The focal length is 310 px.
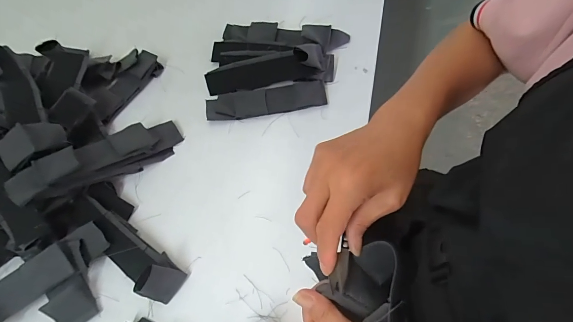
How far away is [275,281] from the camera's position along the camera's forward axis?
404 mm

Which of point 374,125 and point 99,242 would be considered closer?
point 374,125

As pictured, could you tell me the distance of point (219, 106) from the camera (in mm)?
509

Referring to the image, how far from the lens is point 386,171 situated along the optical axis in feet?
0.701

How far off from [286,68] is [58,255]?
1.375 ft

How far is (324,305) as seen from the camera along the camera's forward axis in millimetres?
241

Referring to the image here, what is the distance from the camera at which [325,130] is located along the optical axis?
0.496m

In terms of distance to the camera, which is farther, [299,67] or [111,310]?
[299,67]

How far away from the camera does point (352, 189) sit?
21.3 cm

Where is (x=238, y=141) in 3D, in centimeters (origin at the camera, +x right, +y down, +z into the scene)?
(-7.7, -3.1, 49.9)

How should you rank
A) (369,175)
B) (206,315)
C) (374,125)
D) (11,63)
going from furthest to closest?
(11,63) → (206,315) → (374,125) → (369,175)

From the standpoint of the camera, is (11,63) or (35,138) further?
(11,63)

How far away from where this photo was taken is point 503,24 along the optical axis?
0.902 feet

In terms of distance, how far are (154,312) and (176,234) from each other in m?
0.102

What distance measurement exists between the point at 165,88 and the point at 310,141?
0.924ft

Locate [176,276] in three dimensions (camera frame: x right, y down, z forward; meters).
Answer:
(-0.143, 0.150, 0.399)

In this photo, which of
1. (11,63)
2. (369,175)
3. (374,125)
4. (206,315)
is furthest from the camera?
(11,63)

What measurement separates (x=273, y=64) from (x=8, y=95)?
1.321ft

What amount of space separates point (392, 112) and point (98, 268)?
0.418m

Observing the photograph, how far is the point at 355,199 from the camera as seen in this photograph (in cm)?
21.4

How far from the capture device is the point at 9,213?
0.401 metres

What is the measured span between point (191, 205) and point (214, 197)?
0.114 ft

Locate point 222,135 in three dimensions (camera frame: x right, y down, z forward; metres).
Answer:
(-0.105, -0.042, 0.503)
